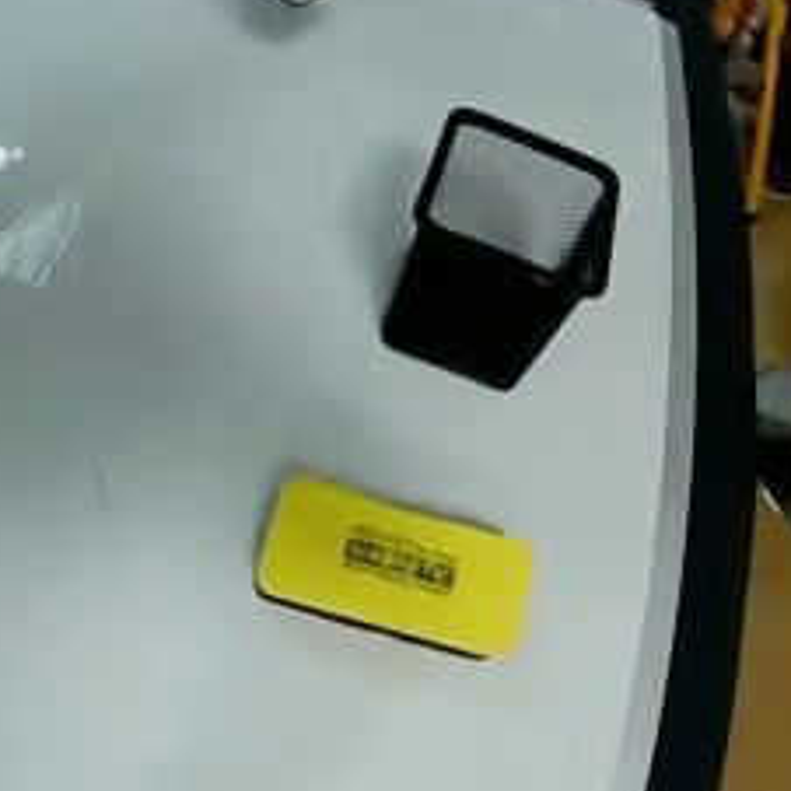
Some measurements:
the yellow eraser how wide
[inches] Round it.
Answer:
Approximately 2 inches.
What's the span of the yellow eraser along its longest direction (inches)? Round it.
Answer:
That's around 4 inches.
